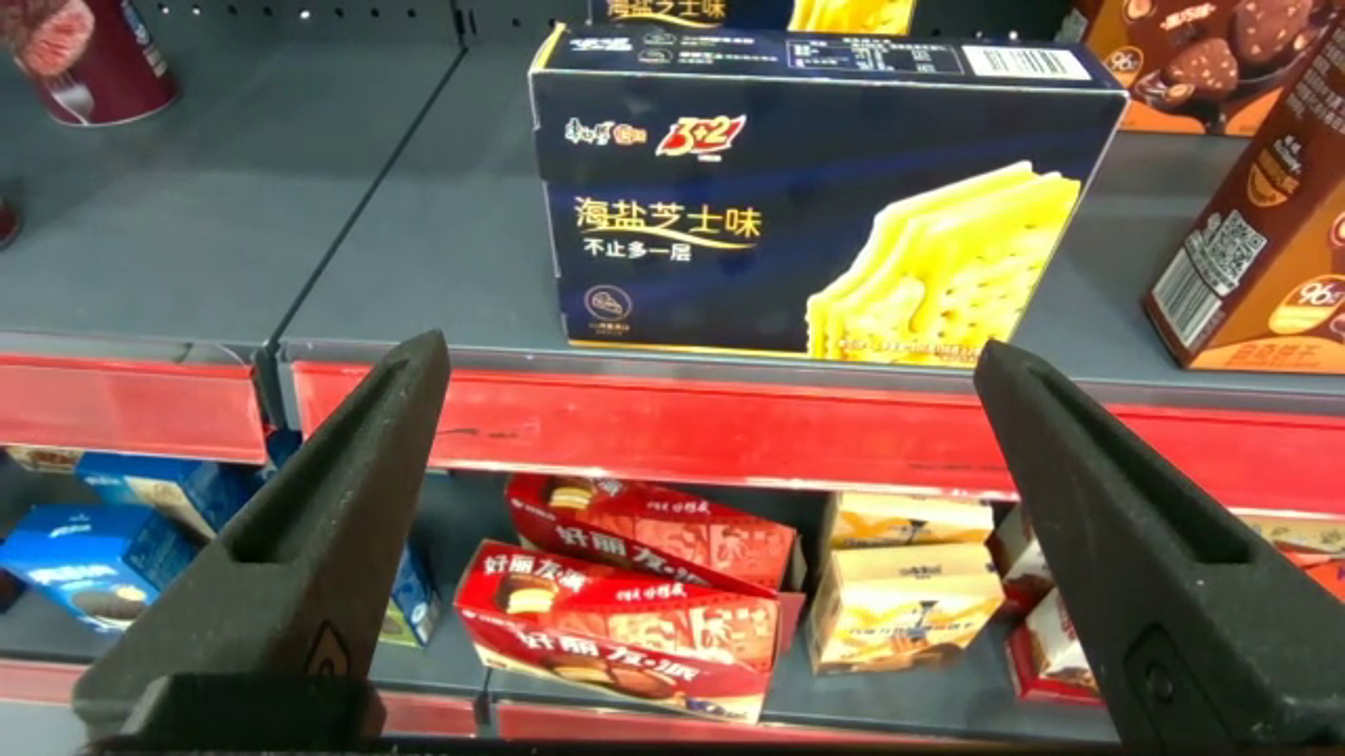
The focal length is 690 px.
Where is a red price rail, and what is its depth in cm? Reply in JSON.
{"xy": [557, 408], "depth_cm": 24.9}
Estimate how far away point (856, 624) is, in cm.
48.4
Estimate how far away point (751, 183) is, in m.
0.197
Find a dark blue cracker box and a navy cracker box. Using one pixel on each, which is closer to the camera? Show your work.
Dark blue cracker box: pixel (99, 555), depth ~ 49.4 cm
Navy cracker box: pixel (814, 185), depth ~ 19.6 cm
Comparison: 19.6 < 49.4
Closer to the camera: navy cracker box
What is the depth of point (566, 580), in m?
0.498
